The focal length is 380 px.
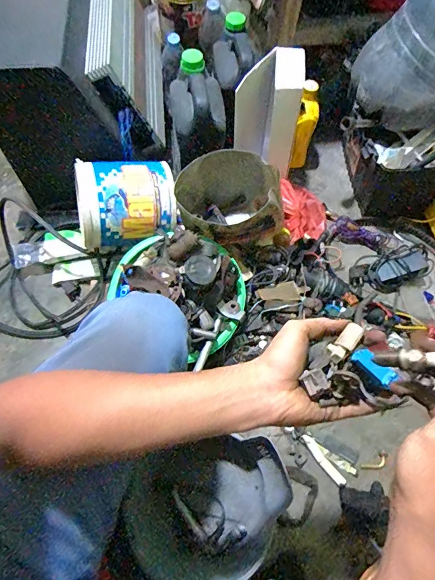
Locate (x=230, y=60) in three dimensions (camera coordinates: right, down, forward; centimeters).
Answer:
(3.0, -52.8, 88.3)

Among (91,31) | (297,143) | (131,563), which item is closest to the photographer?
(131,563)

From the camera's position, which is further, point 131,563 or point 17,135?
point 17,135

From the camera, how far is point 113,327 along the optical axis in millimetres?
416

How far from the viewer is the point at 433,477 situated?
251 millimetres

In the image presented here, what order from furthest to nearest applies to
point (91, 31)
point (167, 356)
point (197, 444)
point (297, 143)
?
point (297, 143)
point (91, 31)
point (197, 444)
point (167, 356)

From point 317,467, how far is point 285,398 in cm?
49.6

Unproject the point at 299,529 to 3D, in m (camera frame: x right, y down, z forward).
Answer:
(0.151, 0.444, 0.712)

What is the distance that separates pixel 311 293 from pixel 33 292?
63.5 cm

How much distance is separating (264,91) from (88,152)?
416 millimetres

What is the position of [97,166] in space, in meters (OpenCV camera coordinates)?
(-0.243, -0.251, 0.779)

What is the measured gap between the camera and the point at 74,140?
84.1 centimetres

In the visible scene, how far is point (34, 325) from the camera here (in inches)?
33.94

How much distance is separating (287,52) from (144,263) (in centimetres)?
53.1

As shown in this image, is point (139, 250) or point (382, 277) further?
point (382, 277)

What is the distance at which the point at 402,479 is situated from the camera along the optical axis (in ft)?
0.86

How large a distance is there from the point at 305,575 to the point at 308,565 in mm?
16

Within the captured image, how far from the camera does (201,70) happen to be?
811 millimetres

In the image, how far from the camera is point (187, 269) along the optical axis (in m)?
0.70

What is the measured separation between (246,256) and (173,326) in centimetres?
47.7

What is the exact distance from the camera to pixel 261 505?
26.02 inches

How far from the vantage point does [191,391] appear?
0.35 m

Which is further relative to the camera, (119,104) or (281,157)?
(281,157)
